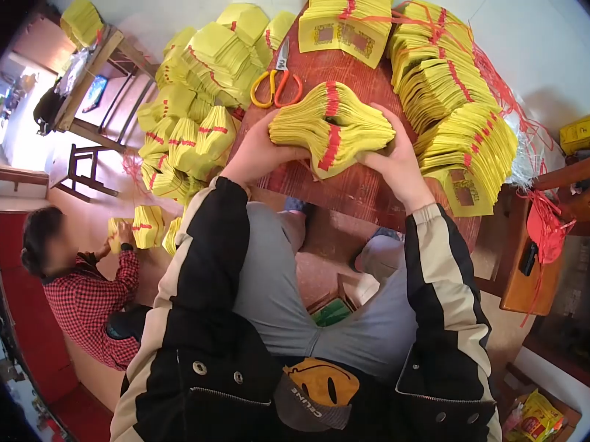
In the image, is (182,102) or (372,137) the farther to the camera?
(182,102)

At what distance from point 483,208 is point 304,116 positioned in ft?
1.20

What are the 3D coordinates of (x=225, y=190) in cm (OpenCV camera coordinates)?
(-10.7, -4.6, 33.3)

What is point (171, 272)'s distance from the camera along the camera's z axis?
0.31m

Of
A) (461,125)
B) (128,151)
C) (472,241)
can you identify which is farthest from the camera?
(128,151)

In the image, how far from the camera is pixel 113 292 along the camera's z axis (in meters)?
0.62

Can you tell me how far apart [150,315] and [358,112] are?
43.3 centimetres

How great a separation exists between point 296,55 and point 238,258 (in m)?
0.48

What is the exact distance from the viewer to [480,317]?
0.784ft

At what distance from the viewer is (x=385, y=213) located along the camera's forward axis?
0.43 meters

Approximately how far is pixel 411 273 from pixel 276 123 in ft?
1.01

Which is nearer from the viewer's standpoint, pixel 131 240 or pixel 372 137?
pixel 372 137

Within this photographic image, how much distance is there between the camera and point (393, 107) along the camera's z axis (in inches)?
16.89

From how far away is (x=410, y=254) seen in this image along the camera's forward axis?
0.31 meters

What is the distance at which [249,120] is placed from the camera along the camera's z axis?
1.480 ft

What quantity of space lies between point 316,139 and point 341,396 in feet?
1.22

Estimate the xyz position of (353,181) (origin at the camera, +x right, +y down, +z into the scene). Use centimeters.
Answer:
(11.8, -7.9, 44.3)

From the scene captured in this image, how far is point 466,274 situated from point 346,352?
10.88 inches

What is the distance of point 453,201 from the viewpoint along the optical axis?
0.40m

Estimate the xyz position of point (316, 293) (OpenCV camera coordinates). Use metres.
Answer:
(0.089, 0.303, 0.912)

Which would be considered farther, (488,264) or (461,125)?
(488,264)

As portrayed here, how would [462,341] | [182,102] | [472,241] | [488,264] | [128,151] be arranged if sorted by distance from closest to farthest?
1. [462,341]
2. [472,241]
3. [182,102]
4. [488,264]
5. [128,151]

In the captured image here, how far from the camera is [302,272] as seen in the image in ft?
3.02
